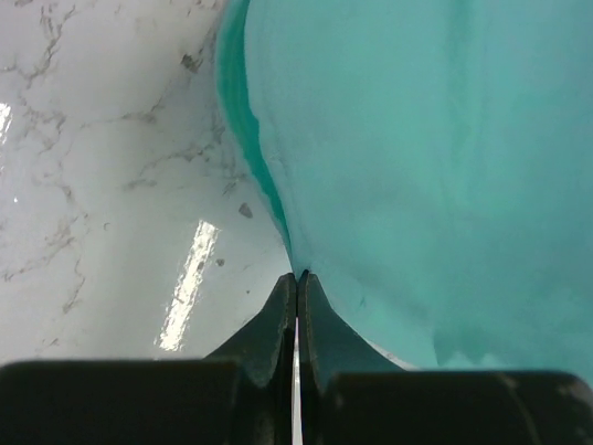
### Of the two, point (478, 27) and point (347, 346), which is closest to the camera?
Point (347, 346) is the nearer one.

### which of point (134, 289) and point (376, 293) does the camera see from farther away
Point (376, 293) is further.

### If I'm looking through this camera, how far away is point (459, 355)?
Approximately 33.7 centimetres.

### How much distance separates the camera from point (334, 289)?
The depth is 28.4 centimetres.

### From the camera, how far is point (362, 221)?
Maybe 28.1 centimetres.

